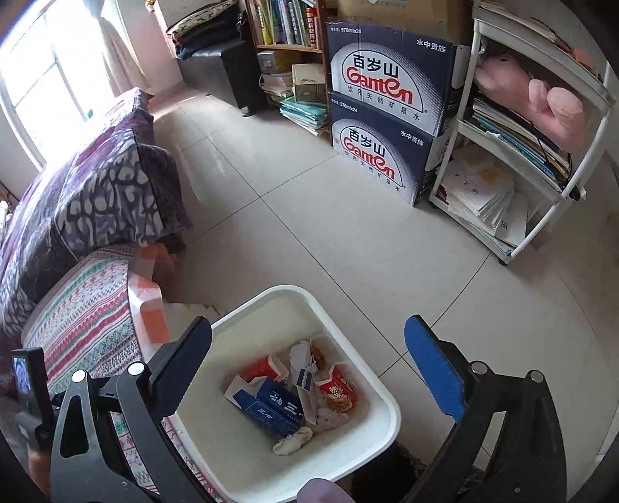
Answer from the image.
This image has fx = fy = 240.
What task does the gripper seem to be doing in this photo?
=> Handling trash in a bin
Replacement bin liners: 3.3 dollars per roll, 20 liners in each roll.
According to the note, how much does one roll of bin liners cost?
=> 3.3 dollars
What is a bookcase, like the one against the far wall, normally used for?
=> It is used for storing and displaying books.
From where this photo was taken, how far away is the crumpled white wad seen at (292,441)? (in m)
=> That's 0.317 metres.
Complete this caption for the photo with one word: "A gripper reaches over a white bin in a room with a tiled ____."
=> floor
